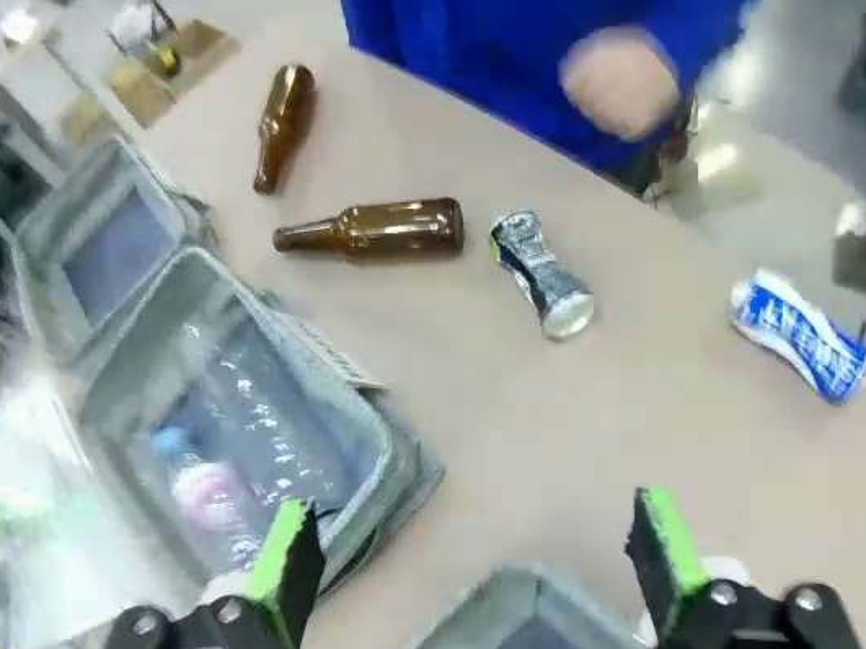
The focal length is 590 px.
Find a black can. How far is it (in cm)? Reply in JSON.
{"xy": [543, 273], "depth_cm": 48.9}
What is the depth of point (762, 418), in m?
0.447
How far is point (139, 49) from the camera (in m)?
2.233
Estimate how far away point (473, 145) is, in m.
0.620
